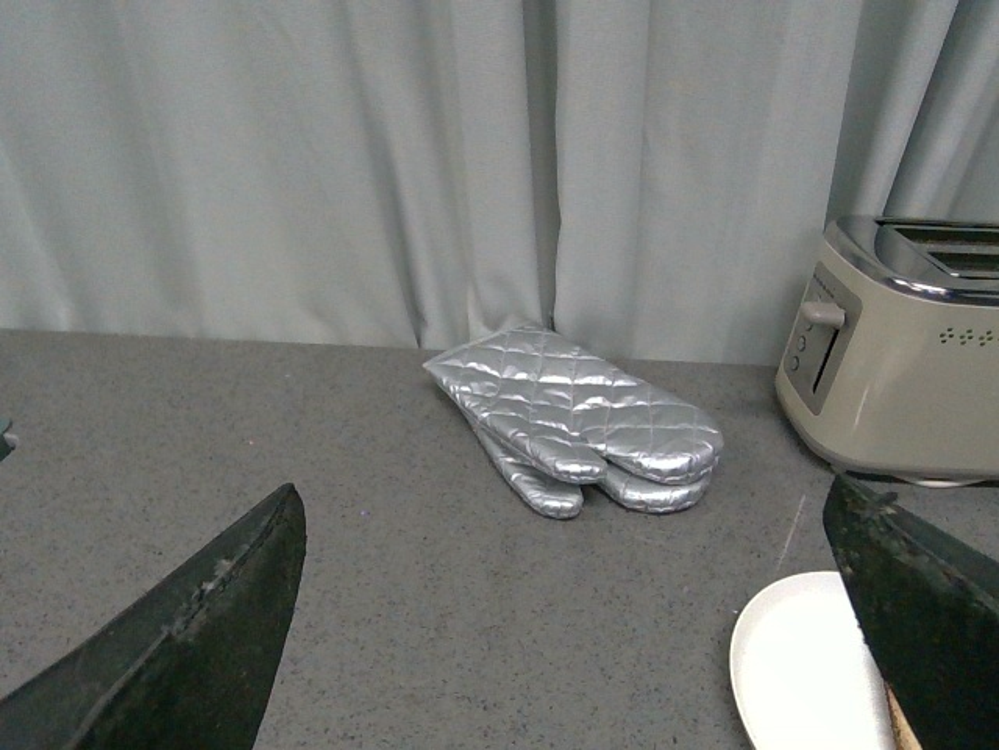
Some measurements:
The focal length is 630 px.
Tool tip moves 26 centimeters along its heading. Still short of the plate @ x=804, y=674 afterwards? Answer in JSON.
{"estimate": false}
pointing at the plate @ x=804, y=674: required horizontal and vertical move
Give it in cm. Answer in JSON. Positive means right and down.
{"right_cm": 17.8, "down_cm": 27.6}
